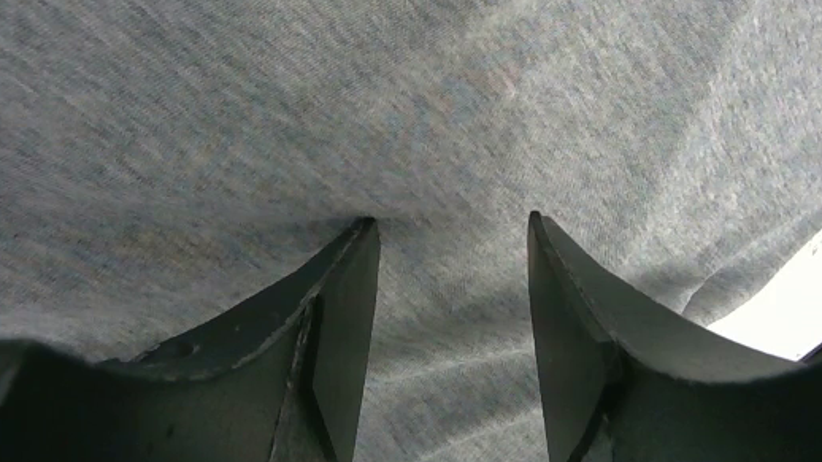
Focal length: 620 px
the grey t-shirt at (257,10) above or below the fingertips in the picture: Above.
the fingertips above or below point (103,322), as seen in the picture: Above.
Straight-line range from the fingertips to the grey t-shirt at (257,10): 6.7 cm.
